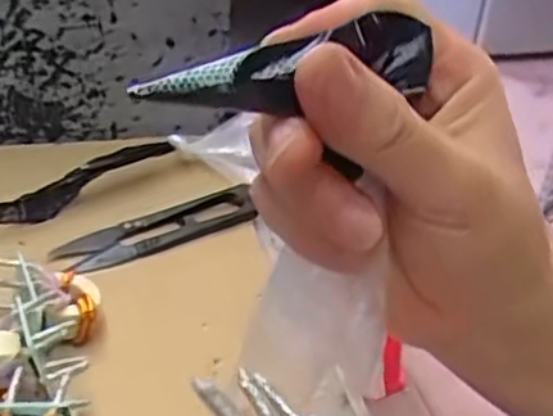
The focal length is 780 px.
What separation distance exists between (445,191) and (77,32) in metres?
0.265

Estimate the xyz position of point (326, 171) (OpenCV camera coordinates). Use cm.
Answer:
(1.2, -0.9, 19.1)

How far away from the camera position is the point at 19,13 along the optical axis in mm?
389

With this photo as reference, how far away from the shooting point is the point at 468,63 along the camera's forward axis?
0.221 meters

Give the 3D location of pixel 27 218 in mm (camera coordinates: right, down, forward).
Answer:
(-117, 5, 368)

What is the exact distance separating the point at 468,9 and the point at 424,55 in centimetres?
211.8

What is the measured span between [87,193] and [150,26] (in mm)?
93

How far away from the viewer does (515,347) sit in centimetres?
23.8

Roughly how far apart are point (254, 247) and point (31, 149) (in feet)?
0.456

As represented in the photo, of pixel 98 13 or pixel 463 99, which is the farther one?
pixel 98 13

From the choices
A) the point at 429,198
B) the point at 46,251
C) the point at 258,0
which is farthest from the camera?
the point at 258,0

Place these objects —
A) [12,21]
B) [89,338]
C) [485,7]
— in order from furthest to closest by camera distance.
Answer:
[485,7] → [12,21] → [89,338]

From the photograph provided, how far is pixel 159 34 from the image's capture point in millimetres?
413

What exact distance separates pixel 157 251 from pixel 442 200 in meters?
0.190

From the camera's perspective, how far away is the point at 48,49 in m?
0.403

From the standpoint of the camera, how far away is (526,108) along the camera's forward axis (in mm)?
2105

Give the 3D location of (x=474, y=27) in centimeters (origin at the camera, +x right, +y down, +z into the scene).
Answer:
(56.1, -51.0, 225.2)

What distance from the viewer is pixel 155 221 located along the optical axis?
0.372m

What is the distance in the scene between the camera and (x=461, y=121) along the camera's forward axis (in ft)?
0.711

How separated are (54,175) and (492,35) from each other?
2105 millimetres

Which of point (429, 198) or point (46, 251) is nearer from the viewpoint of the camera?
point (429, 198)

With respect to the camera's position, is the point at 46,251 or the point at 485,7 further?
the point at 485,7

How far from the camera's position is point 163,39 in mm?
414
